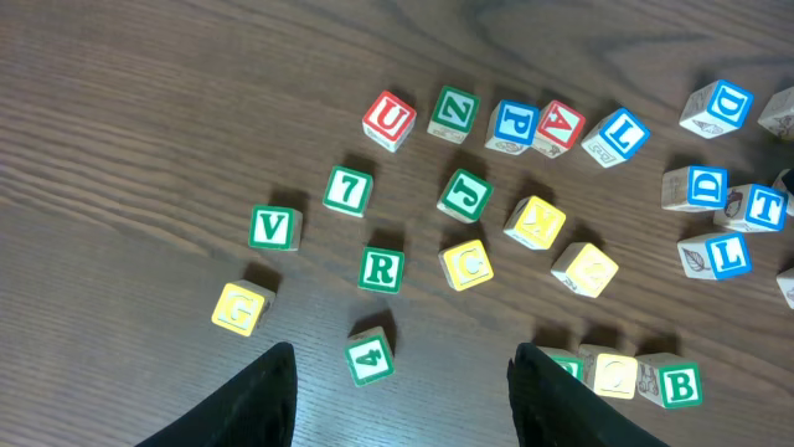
Prompt: Is it untrue that the blue-faced cube seen at column 717, row 106 is not right of the yellow cube seen at column 464, row 258?
Response: Yes.

Prompt: In the camera image, is it false that the green picture cube seen at column 379, row 275 isn't on the blue-faced cube seen at column 717, row 106's right?
Response: No.

